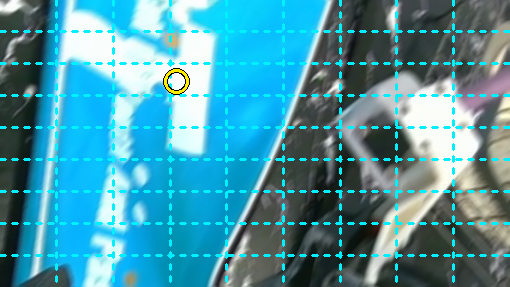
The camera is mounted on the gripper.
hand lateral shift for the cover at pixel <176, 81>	left by 0.016 m
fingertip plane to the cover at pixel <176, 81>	0.192 m
